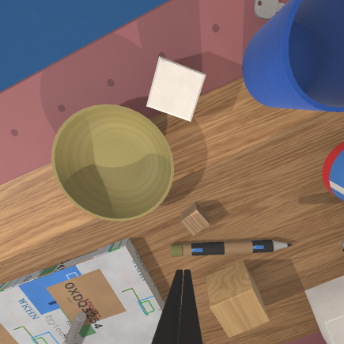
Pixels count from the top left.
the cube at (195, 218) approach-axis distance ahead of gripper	3.5 in
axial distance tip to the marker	3.9 in
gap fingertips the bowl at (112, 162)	5.5 in
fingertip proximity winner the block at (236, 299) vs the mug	the block
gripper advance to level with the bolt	3.0 in
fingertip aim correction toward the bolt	5.5 in to the left, then 5.7 in down
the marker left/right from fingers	1.7 in to the right
